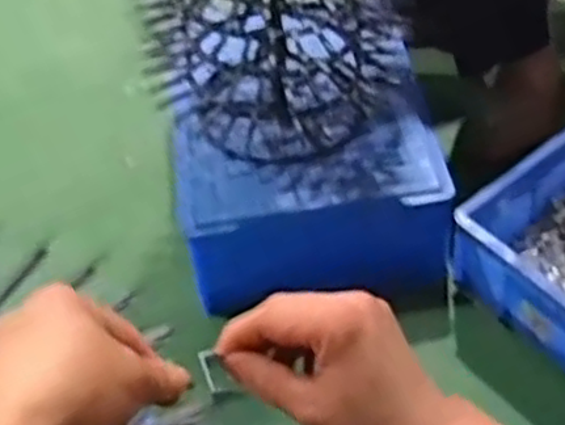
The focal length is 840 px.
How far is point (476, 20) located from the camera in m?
1.282

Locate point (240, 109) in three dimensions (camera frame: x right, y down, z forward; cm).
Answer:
(-4.9, -12.6, 105.3)

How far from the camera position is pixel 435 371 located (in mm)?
1031

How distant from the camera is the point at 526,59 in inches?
50.24

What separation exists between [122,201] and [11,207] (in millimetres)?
220

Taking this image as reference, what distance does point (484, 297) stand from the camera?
107.7 cm

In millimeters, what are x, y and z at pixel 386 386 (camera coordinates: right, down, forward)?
(52, 87, 417)

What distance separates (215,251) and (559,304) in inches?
16.73

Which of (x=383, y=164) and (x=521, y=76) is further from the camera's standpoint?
(x=521, y=76)

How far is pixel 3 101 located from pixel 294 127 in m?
0.973

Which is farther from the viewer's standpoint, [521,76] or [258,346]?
[521,76]

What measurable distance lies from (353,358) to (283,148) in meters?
0.688

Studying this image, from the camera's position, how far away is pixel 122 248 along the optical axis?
1866 millimetres

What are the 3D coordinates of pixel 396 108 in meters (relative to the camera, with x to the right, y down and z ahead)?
(0.151, -0.138, 1.108)

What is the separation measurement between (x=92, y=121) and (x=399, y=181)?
3.301 feet

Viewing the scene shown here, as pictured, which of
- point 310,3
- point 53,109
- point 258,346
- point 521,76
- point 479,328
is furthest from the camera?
point 53,109

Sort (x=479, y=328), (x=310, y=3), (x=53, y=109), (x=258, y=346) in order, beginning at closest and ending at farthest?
(x=258, y=346), (x=310, y=3), (x=479, y=328), (x=53, y=109)

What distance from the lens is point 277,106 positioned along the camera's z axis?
1043 millimetres

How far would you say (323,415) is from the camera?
0.426m

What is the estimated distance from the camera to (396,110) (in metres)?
1.112

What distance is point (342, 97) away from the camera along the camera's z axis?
1041 millimetres

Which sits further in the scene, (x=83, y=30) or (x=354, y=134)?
(x=83, y=30)

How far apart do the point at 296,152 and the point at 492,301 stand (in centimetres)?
31.7
